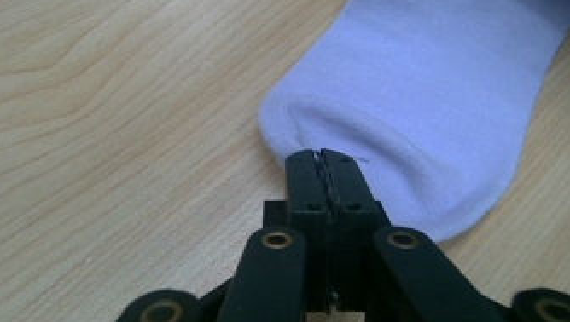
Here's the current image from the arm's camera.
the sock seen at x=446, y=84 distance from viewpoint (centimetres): 12
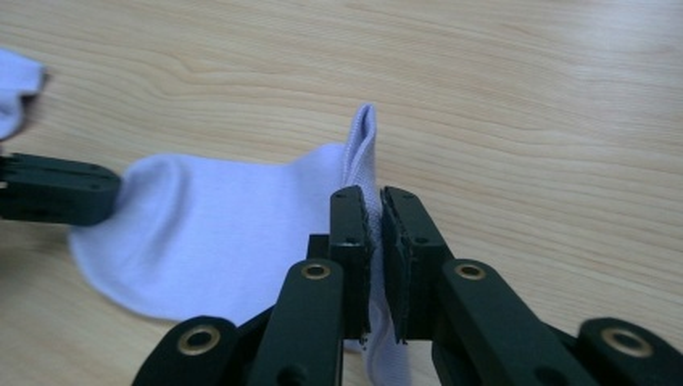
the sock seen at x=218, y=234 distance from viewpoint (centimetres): 16
